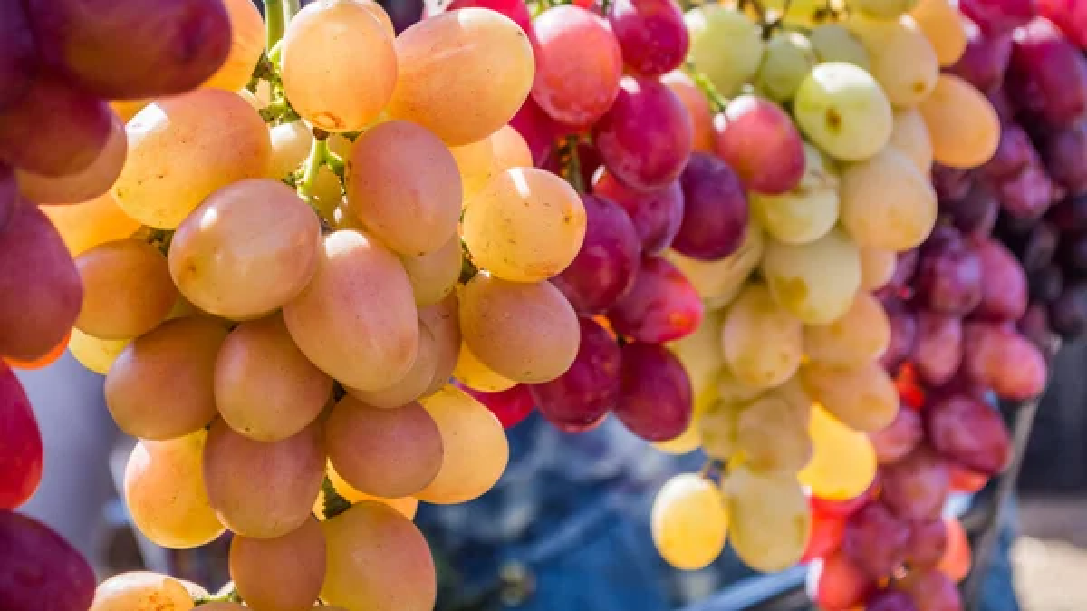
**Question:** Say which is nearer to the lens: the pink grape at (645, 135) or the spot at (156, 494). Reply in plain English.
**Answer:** The spot at (156, 494) is closer to the camera.

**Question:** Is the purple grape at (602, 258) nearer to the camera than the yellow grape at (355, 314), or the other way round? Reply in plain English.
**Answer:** The closer one is the yellow grape.

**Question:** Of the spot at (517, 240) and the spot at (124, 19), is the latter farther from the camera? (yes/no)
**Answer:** No

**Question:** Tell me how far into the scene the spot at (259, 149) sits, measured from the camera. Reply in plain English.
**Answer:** 287 mm, roughly.

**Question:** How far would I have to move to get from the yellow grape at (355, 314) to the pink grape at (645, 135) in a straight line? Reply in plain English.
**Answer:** Close to 99 mm.

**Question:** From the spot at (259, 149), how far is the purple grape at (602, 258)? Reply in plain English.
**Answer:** Roughly 85 mm.

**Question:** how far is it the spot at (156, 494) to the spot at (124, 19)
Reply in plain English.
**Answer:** It's about 111 mm.

